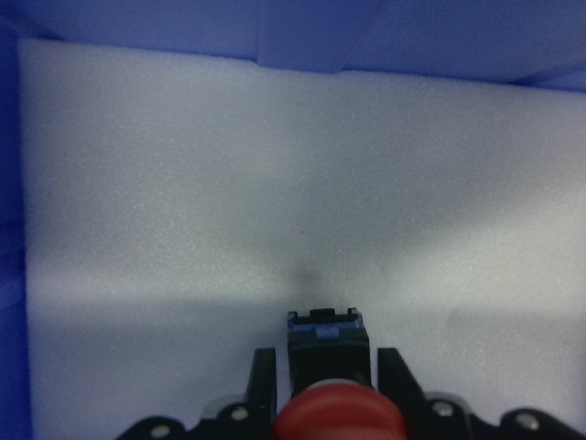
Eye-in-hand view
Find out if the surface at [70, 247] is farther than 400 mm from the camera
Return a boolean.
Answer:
False
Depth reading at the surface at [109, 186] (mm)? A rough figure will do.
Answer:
175 mm
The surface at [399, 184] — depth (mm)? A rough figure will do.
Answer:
184 mm
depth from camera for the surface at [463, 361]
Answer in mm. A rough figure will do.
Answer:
195 mm
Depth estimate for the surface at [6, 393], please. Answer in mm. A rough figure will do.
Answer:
168 mm
